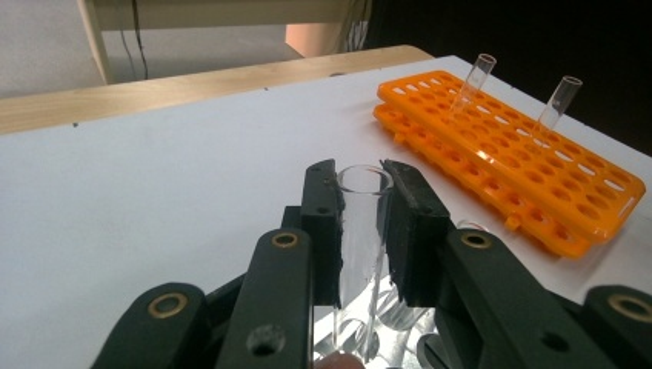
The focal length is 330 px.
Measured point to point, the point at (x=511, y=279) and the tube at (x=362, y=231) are 0.036 meters apart.
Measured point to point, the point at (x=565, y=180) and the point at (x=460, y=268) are 0.283 meters apart.
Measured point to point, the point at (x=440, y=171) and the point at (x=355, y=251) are 0.281 meters apart.
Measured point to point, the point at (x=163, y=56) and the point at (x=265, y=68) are 1.644 meters apart.
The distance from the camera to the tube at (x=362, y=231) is 0.087 meters.
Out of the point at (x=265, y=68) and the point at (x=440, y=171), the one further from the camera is the point at (x=265, y=68).
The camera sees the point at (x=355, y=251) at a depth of 0.088 meters.
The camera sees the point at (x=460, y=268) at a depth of 0.067 meters.
